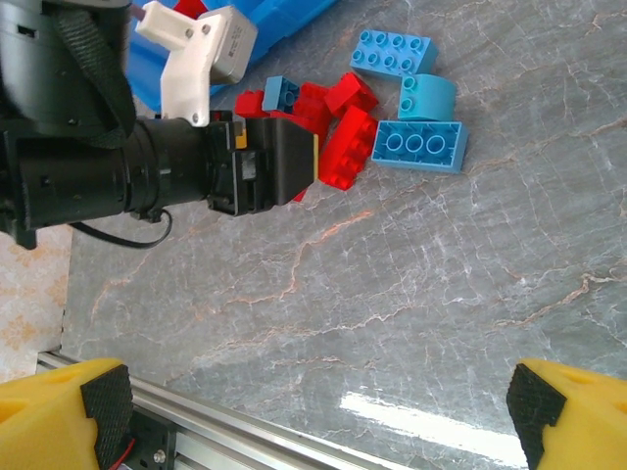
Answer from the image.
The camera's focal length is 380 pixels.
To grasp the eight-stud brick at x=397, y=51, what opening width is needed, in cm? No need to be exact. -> Approximately 3 centimetres.
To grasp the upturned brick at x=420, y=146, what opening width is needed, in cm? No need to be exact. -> Approximately 3 centimetres.
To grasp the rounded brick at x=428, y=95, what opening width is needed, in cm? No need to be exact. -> Approximately 4 centimetres.
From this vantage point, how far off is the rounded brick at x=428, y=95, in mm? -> Approximately 273 millimetres.
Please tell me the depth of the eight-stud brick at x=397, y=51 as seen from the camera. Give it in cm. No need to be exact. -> Approximately 30 centimetres.
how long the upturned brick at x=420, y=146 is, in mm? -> Approximately 66 millimetres.
